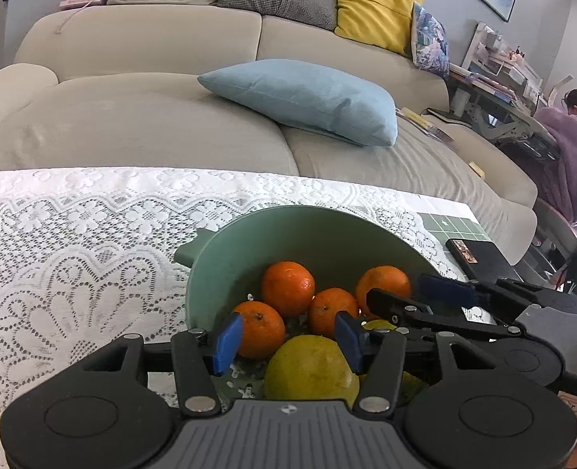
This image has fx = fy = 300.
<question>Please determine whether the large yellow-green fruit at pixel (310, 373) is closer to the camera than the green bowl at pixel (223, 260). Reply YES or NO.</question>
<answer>YES</answer>
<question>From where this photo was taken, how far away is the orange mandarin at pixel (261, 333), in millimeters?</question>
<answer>Estimated at 196 mm.</answer>
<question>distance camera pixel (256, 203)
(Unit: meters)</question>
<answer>Around 0.369 m.</answer>
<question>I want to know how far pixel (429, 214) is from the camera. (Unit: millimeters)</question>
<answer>Roughly 488 mm from the viewpoint.</answer>
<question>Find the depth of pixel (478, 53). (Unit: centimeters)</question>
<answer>It's 121.4 cm away.</answer>
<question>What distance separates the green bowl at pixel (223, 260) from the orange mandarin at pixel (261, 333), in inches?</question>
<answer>~2.2 in</answer>
